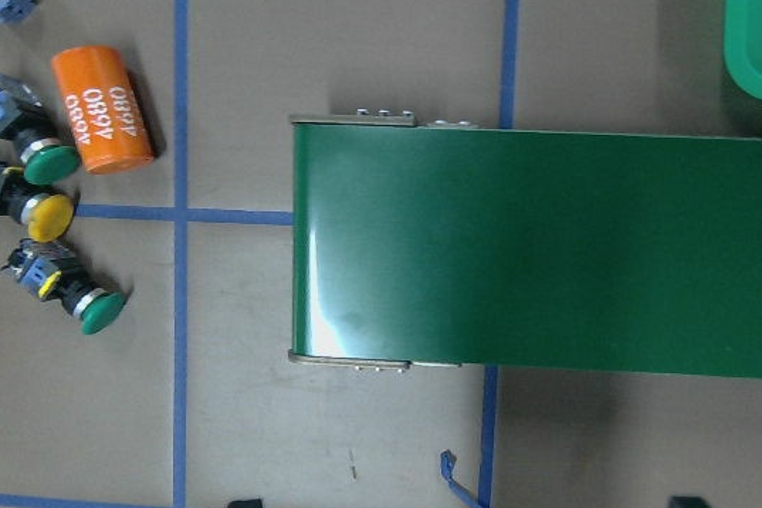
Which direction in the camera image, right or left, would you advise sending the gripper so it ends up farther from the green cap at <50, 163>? right
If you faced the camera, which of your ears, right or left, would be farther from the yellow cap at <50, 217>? left
